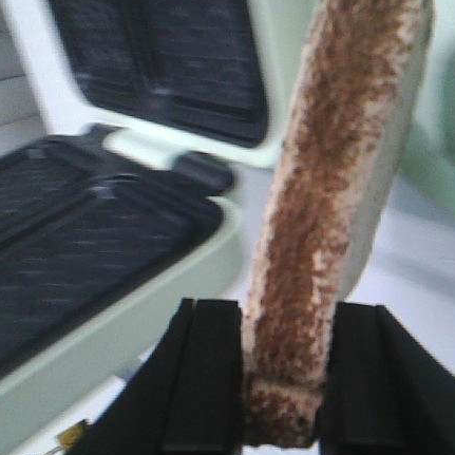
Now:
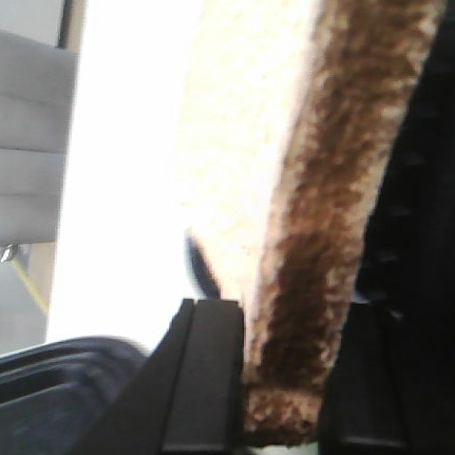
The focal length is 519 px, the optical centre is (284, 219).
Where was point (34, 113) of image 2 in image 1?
[1, 37]
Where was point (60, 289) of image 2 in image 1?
hidden
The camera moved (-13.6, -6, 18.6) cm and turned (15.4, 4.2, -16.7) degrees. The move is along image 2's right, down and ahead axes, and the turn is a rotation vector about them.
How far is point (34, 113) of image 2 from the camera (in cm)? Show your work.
Match in image 1: (1, 37)
Lens distortion: small
With the camera's turn undone = (1, 37) rotated by (-15.4, -4.2, 16.7) degrees = (17, 103)
Shift in x = 17 - 34 = -17 px
Pixels from centre = 17 - 284 = -267 px
Depth = (focal length * move right - pixels from centre * move ahead) / shift = (519 * (-13.6) - (-267) * 18.6) / (-17) = (-7058.4 - (-4966.2)) / (-17) = -2092.2 / (-17) = 123.1 cm
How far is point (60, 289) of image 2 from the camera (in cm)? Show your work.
Match in image 1: hidden, so can't triangulate
Estimated depth ≈ 49.7 cm
